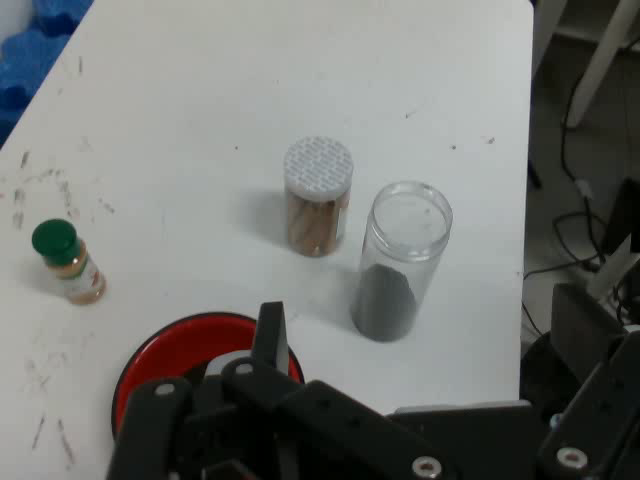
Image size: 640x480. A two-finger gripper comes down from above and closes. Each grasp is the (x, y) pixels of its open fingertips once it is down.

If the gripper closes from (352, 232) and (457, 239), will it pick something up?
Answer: Yes

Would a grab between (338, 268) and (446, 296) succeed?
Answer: No

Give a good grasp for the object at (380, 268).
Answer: [[354, 221], [458, 251]]

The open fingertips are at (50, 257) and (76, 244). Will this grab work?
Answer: No

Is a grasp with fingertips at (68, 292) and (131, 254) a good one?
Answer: No

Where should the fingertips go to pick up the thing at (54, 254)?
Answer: [[34, 270], [95, 237]]

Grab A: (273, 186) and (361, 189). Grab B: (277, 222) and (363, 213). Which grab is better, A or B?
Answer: A

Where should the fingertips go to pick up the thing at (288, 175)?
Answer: [[273, 180], [361, 185]]

